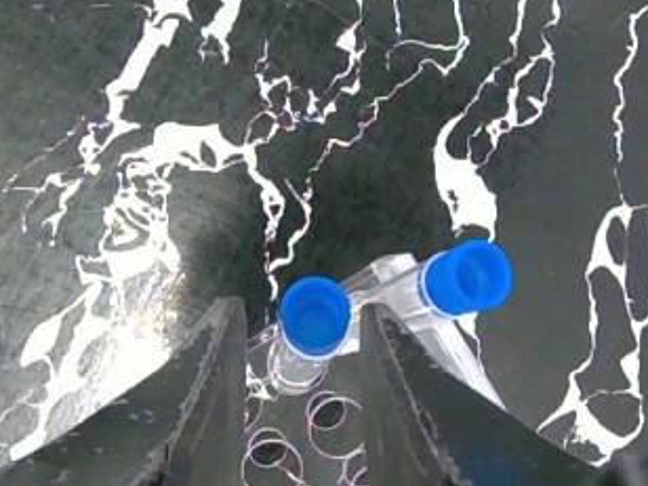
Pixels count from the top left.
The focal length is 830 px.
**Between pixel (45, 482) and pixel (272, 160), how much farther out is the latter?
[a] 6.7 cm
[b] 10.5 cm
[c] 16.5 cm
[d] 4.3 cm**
c

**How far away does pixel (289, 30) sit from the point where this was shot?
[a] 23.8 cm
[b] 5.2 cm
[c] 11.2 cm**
a

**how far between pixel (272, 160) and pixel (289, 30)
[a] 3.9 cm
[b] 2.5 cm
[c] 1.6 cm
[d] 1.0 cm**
a

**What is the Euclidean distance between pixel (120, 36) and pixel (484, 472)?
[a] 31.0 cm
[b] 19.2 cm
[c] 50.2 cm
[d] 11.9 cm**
b

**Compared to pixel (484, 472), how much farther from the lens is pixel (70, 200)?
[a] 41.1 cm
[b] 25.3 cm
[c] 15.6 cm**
c

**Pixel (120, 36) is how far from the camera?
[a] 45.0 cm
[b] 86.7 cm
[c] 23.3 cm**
c

